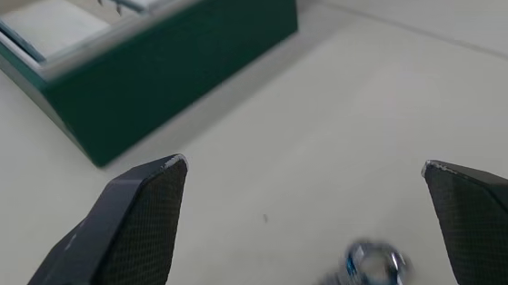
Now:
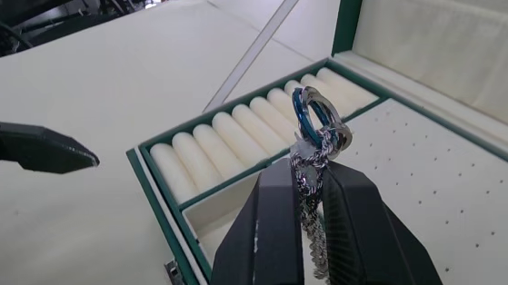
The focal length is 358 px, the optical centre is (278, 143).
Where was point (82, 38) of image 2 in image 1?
out of view
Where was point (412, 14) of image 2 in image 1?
out of view
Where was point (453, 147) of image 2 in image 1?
out of view
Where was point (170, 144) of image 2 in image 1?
out of view
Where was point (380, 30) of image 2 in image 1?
out of view
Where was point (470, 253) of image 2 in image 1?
out of view
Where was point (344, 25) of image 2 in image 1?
out of view
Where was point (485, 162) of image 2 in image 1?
out of view
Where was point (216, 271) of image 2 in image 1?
on the gripper
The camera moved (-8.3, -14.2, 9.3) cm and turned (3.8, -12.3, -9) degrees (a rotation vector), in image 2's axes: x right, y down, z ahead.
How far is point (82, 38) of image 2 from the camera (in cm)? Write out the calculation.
In image 1: out of view, so can't triangulate
Depth by eye ≈ 55.8 cm
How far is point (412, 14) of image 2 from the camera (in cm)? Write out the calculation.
In image 1: out of view, so can't triangulate
Depth by eye ≈ 23.9 cm
